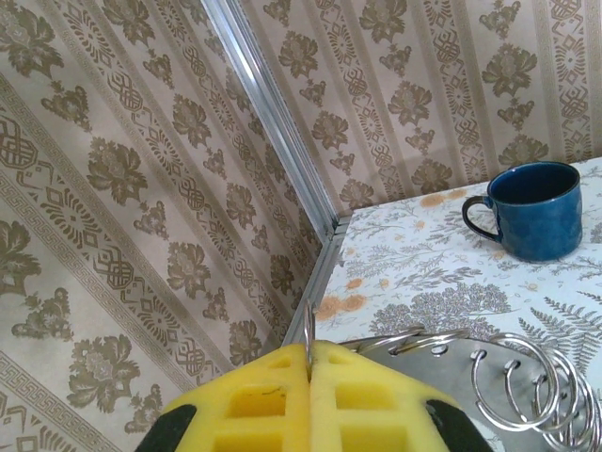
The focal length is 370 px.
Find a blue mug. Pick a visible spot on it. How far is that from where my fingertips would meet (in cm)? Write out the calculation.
Where the fingertips would meet: pixel (311, 360), depth: about 9.4 cm
Blue mug: pixel (523, 193), depth: about 44.4 cm
Forward = object depth - fingertip depth = 44.4 - 9.4 = 35.0 cm
Right of the fingertips: about 26.6 cm
Down from the fingertips: about -7.5 cm
Straight-line distance = sqrt(forward^2 + right^2 + down^2) = sqrt(35.0^2 + 26.6^2 + (-7.5)^2) = 44.6 cm
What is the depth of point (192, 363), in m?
0.41
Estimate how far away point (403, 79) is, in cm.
56.4
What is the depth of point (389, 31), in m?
0.53
